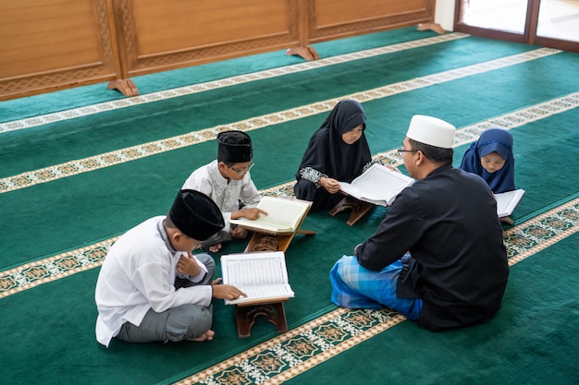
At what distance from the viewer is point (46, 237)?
3.43 meters

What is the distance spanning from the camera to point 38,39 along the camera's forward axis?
5.25 m

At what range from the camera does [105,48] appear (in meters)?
5.60

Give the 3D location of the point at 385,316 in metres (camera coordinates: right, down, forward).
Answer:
(0.41, 0.53, 2.74)

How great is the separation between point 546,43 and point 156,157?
475 cm

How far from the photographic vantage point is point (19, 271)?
10.2 ft

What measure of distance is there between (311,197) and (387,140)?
1.28 m

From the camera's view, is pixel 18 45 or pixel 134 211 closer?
pixel 134 211

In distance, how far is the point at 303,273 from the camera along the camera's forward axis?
305 centimetres

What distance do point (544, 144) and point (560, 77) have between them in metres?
1.85

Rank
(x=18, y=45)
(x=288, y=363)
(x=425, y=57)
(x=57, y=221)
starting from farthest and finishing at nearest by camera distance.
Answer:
(x=425, y=57) > (x=18, y=45) > (x=57, y=221) > (x=288, y=363)

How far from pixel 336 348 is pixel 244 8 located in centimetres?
447

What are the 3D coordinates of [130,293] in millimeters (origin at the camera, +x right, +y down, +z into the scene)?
(-610, 388, 2459)

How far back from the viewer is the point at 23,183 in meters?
4.09

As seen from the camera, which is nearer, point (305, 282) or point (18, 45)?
point (305, 282)

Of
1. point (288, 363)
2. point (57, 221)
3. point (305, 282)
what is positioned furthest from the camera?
point (57, 221)

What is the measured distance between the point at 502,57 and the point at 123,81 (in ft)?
12.7

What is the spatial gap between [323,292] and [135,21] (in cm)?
372

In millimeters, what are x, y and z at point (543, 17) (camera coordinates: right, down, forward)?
(2782, -1926, 7004)

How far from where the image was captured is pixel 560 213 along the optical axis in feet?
11.7

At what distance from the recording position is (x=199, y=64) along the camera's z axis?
6.10 m

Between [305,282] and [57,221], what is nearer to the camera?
[305,282]

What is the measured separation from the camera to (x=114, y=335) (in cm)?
254
